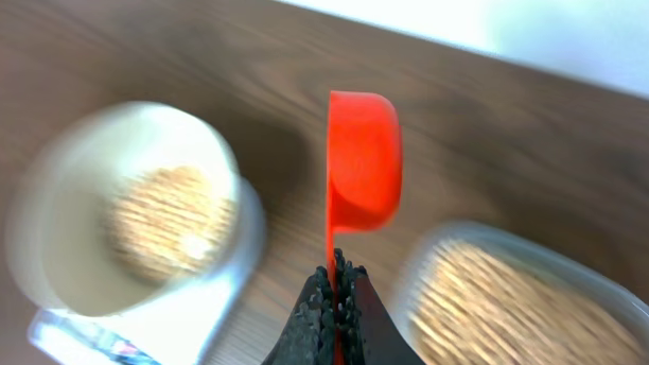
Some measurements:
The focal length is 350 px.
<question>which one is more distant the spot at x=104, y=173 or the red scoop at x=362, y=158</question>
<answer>spot at x=104, y=173</answer>
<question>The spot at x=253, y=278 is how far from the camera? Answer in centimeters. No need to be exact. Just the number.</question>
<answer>33</answer>
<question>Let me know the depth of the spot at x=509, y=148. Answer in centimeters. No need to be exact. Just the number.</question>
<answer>34</answer>
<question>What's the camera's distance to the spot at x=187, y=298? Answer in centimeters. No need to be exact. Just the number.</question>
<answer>31</answer>
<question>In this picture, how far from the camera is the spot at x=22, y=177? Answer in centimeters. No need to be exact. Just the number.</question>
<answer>41</answer>
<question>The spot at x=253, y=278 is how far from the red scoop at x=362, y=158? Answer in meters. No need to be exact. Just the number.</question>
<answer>0.24</answer>
